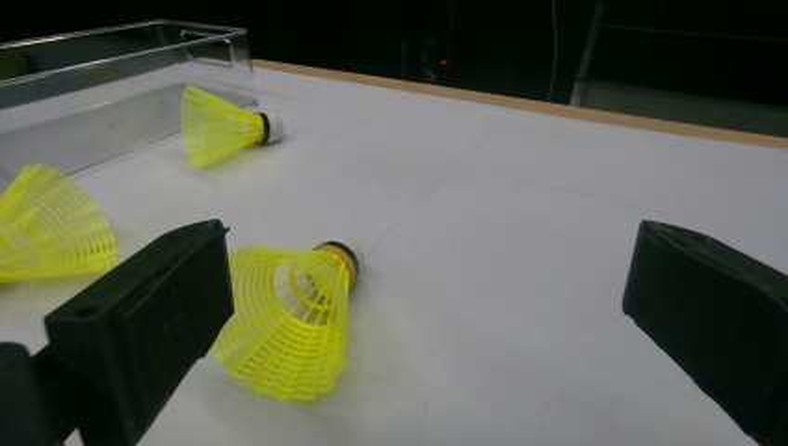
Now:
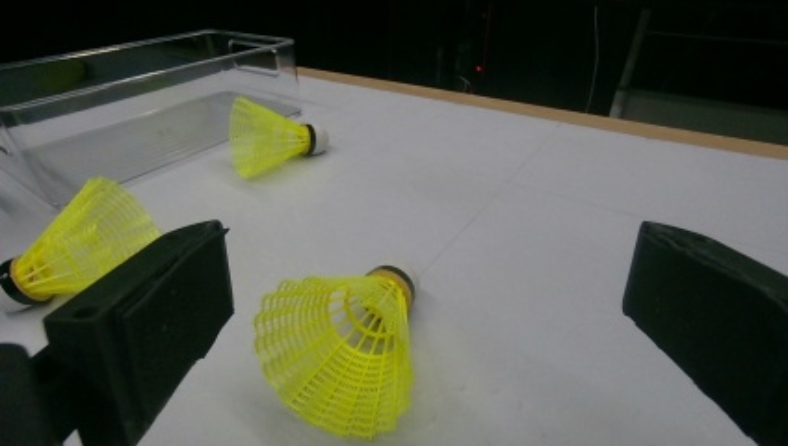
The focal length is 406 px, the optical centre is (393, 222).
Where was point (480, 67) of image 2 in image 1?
[445, 61]
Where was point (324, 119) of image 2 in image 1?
[280, 109]
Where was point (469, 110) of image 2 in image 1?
[424, 99]
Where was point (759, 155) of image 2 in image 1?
[689, 136]
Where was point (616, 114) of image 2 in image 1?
[575, 103]
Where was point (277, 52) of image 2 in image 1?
[231, 43]
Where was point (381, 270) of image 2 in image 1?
[327, 245]
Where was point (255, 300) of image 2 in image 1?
hidden
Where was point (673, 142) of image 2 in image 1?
[614, 125]
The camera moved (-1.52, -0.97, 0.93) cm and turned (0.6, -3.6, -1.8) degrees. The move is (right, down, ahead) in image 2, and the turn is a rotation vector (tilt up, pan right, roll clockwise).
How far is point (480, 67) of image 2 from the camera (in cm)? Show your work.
Same point in image 1: (445, 61)
Lens distortion: small
Corrected for the turn = (445, 61) rotated by (-0.6, 3.6, 1.8) degrees = (476, 66)
Parallax in x = 476 - 480 = -4 px, too small to triangulate
Estimated depth: about 160.8 cm
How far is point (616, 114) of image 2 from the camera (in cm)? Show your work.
Same point in image 1: (575, 103)
Lens distortion: small
Corrected for the turn = (575, 103) rotated by (-0.6, 3.6, 1.8) degrees = (610, 110)
Parallax in x = 610 - 616 = -6 px, too small to triangulate
Estimated depth: about 138.2 cm
